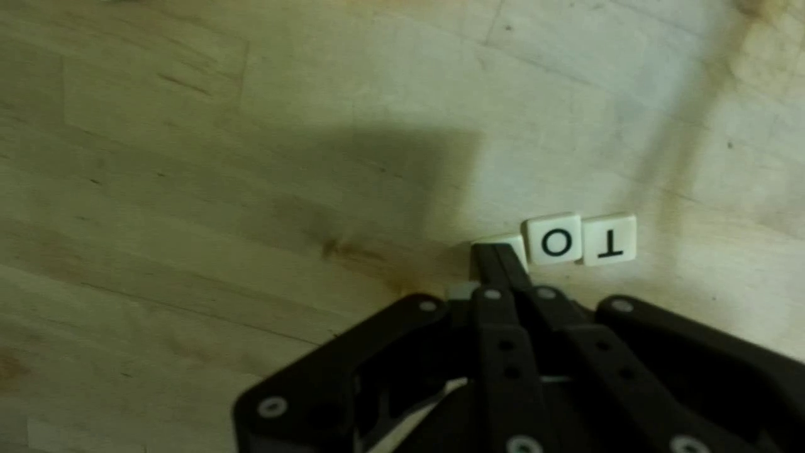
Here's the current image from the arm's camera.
Question: Exceeds 3cm in width: the tile @ 555,230?
Answer: No

Question: What is the depth value of the tile @ 555,230? Measure in centimetres. Leave out the unit.
Answer: 16.8

